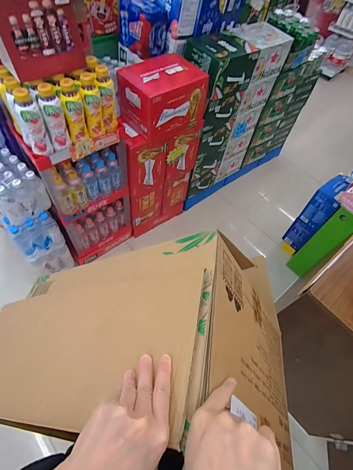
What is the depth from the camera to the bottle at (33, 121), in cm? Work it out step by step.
Edges: (19, 86), (42, 155)
Actual span across the view ≈ 22.8 cm
Span in the image = √((42 − 19)² + (155 − 86)²) = 73 px
Focal length ≈ 260 px
Distance from the camera = focal length × actual span / span in the image = 260 × 22.8 / 73 = 81.2 cm
